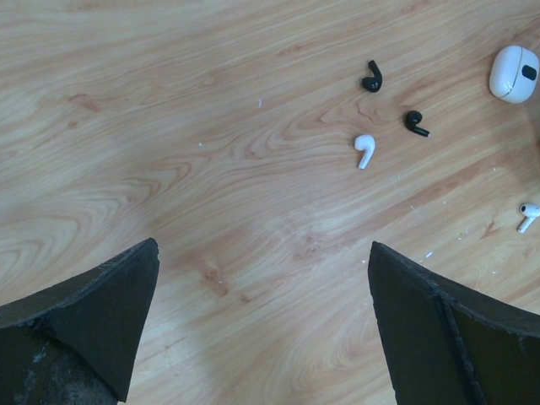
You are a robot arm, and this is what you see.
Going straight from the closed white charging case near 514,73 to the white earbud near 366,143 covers 16.8 cm.
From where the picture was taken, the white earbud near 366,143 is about 33.5 cm away.
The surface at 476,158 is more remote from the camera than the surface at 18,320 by 30.3 cm.
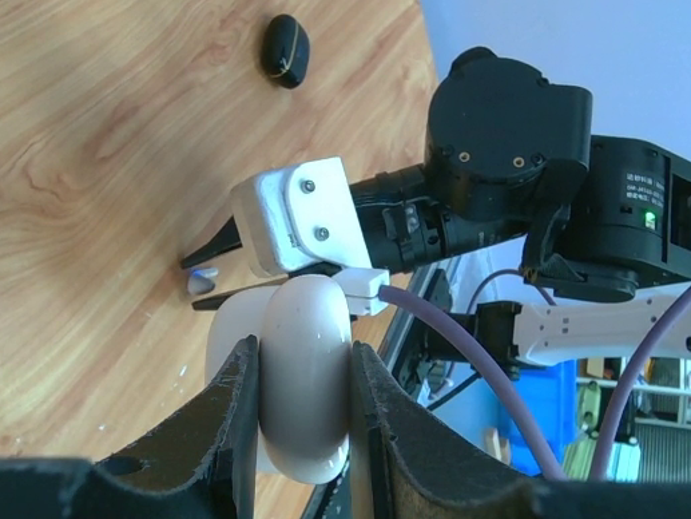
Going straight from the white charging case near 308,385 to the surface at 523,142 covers 15.9 cm.
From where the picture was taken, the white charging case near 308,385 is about 13.3 cm away.
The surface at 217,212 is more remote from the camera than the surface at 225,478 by 34.0 cm.
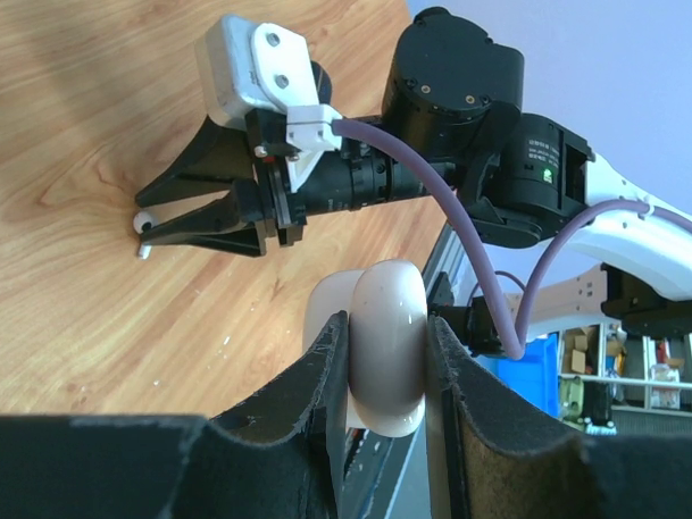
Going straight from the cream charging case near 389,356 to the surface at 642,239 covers 28.9 cm.
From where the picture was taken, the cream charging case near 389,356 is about 13.4 cm away.
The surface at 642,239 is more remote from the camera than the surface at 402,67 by 10.4 cm.
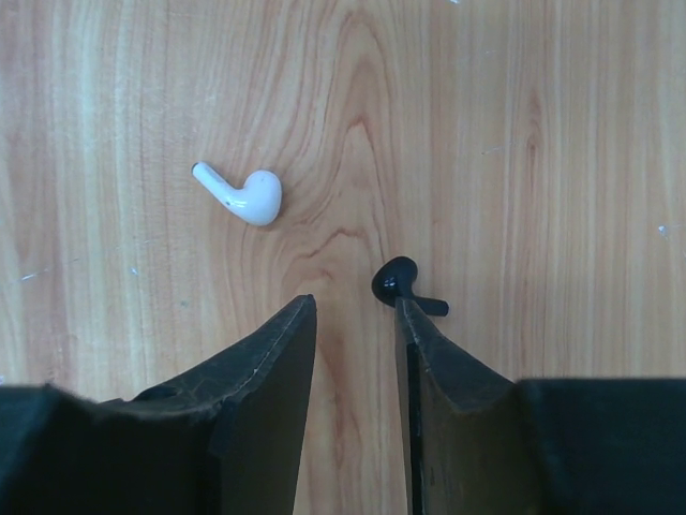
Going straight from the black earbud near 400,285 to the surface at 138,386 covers 9.9 cm.
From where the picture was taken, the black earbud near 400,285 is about 16.3 cm away.
